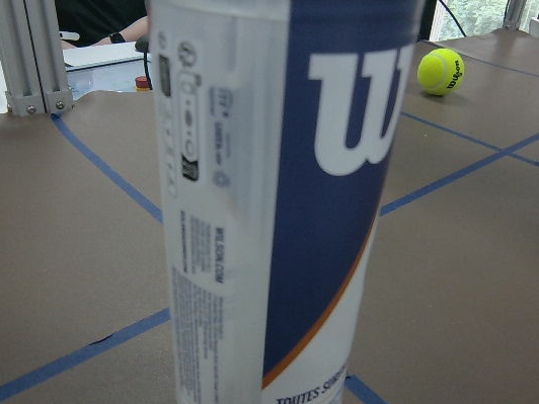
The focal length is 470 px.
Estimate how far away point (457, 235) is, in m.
0.400
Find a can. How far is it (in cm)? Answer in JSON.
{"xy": [281, 72], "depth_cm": 10.6}
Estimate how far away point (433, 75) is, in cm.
69.9
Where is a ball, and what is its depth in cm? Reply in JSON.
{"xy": [441, 69], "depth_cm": 68.9}
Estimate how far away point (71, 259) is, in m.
0.342
